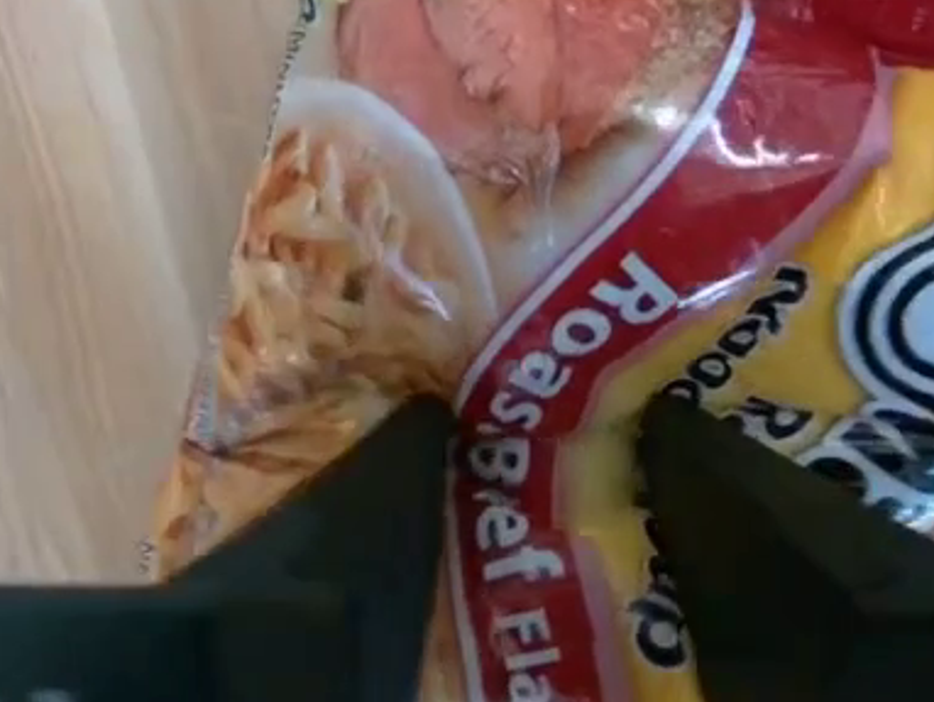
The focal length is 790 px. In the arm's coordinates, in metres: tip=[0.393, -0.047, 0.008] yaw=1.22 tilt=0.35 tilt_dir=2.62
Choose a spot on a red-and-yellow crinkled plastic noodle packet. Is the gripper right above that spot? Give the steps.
Red-and-yellow crinkled plastic noodle packet: at (658, 316)
Where the gripper would land: (548, 432)
Error right in the picture ~ 0.007 m
Error up in the picture ~ 0.016 m
Picture right, in the arm's axes = (cos(yaw), sin(yaw)) = (cos(1.22), sin(1.22)) = (0.344, 0.939)
Picture up, in the arm's axes = (-sin(yaw), cos(yaw)) = (-0.939, 0.344)
Move = error right * picture right + error up * picture up = 0.007 * (0.344, 0.939) + 0.016 * (-0.939, 0.344) = (-0.013, 0.012) m
New position = tip + move = (0.393, -0.047) + (-0.013, 0.012) = (0.380, -0.035) m
Distance to move = sqrt((-0.013)**2 + 0.012**2) = 0.018 m
Lined up (within 0.02 m)? 0.018 < 0.02, so yes
